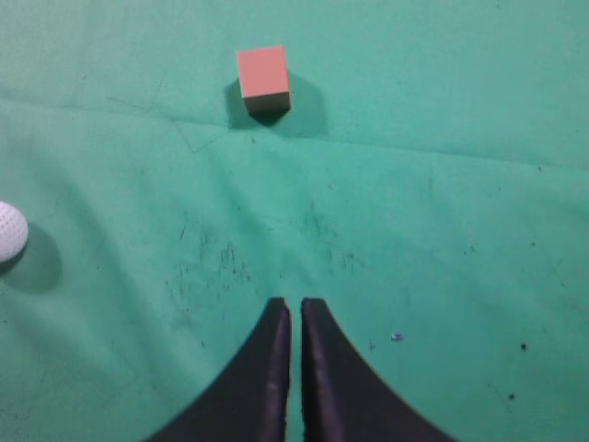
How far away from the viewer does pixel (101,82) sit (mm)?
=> approx. 337 mm
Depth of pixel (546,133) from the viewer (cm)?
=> approx. 31.5 cm
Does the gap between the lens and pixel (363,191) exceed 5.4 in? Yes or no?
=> yes
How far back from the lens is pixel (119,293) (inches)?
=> approx. 12.1 in
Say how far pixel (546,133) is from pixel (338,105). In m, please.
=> approx. 0.145 m
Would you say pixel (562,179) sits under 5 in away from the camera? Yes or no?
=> no
